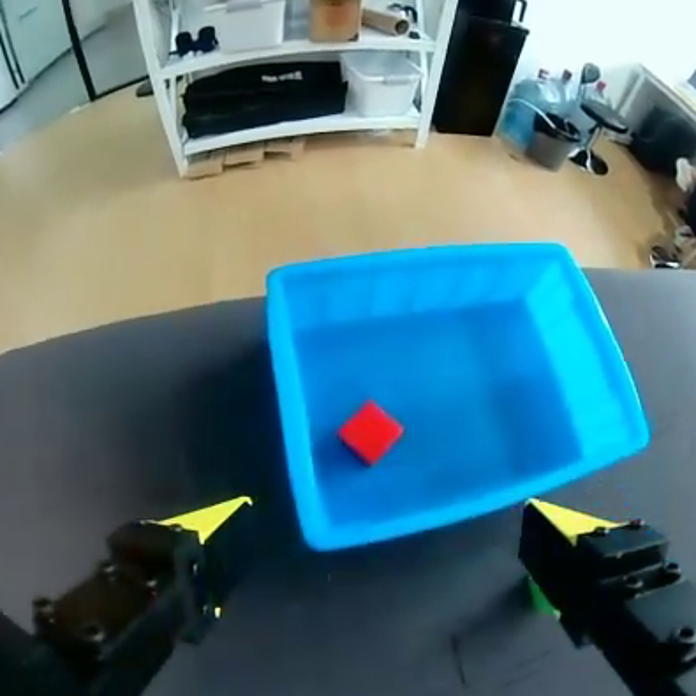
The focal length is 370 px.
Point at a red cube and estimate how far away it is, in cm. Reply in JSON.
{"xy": [370, 434], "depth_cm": 22.3}
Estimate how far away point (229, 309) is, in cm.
28.9
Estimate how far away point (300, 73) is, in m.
1.216
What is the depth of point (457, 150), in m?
1.516
